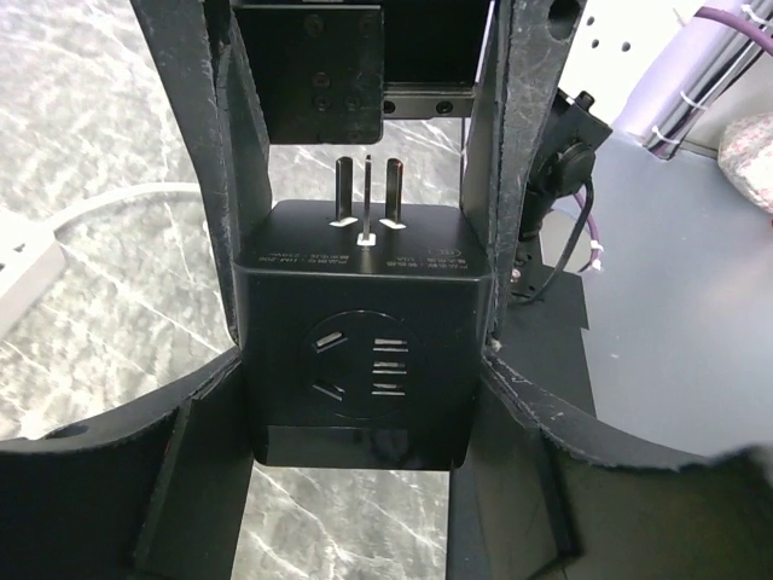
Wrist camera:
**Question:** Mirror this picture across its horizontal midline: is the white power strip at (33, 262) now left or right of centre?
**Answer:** left

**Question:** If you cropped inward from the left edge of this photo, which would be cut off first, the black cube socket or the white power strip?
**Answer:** the white power strip

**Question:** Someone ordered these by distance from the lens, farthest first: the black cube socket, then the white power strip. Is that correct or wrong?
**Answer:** wrong

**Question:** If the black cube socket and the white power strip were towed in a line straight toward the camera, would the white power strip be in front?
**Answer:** no

